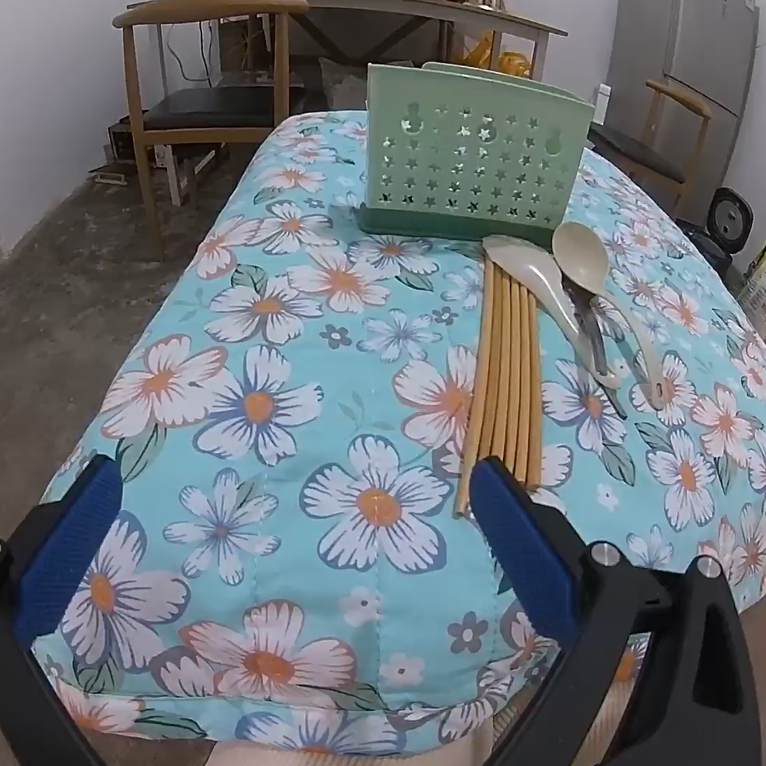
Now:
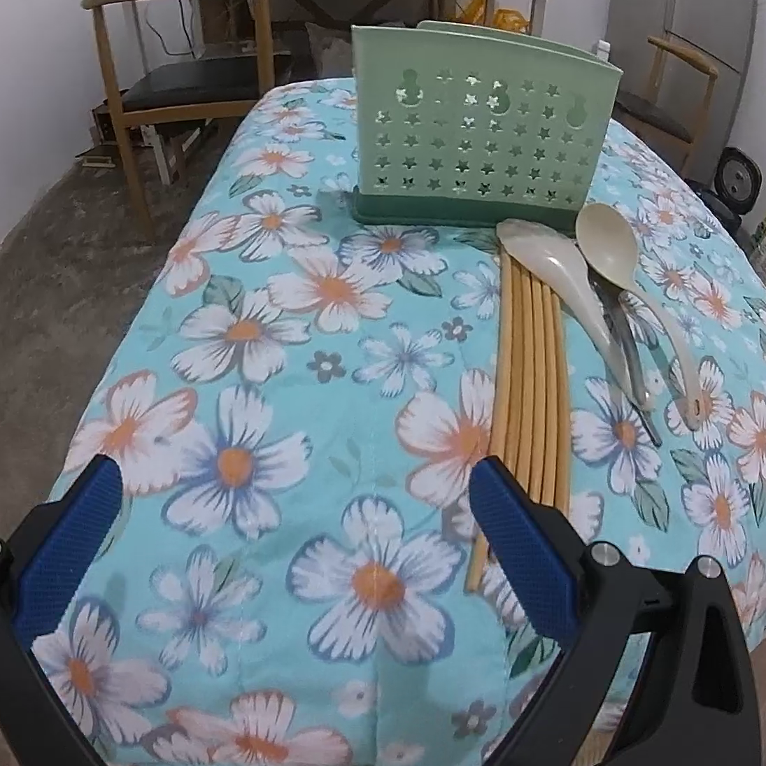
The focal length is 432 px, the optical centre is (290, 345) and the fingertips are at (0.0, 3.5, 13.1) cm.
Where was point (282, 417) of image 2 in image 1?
[298, 371]
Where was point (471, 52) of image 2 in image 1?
[466, 90]
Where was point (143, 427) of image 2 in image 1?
[178, 375]
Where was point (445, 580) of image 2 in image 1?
[436, 506]
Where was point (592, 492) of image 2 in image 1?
[562, 445]
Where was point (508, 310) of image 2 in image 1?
[489, 304]
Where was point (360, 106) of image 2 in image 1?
[370, 133]
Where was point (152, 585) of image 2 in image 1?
[180, 500]
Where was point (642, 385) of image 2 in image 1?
[608, 368]
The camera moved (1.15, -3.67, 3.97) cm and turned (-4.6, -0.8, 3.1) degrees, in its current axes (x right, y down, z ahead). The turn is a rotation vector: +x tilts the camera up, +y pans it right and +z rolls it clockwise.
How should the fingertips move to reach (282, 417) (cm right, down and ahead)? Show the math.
Match in image 1: (298, 371)
Lens distortion: small
With the camera's turn undone = (298, 371) rotated by (4.6, 0.8, -3.1) degrees = (304, 336)
Disparity in y = 336 - 417 = -81 px
Pixels from centre = 336 - 345 = -9 px
Depth = (focal length * move down - pixels from centre * move ahead) / disparity = (432 * (-3.67) - (-9) * 3.97) / (-81) = (-1585.44 - (-35.73)) / (-81) = -1549.71 / (-81) = 19.1 cm
Right of the camera = (x - centre x) * depth / focal length = (282 - 290) * 19.1 / 432 = -0.4 cm
Down from the camera = (y - centre y) * depth / focal length = (417 - 345) * 19.1 / 432 = 3.2 cm
Offset = (right, down, depth) - fingertips = (-0.4, 3.2, 19.1) - (0.0, 3.5, 13.1) = (-0.4, -0.3, 6.0) cm
Would closing now pinch that exact spot? no
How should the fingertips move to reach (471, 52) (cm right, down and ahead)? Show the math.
Match in image 1: (466, 90)
Lens distortion: too large to triangulate
Depth: about 19.7 cm
Right of the camera: about 10.8 cm
Down from the camera: about -17.5 cm
Offset = (right, down, depth) - fingertips = (10.8, -17.5, 19.7) - (0.0, 3.5, 13.1) = (10.8, -21.0, 6.6) cm
Would closing now pinch that exact spot? no
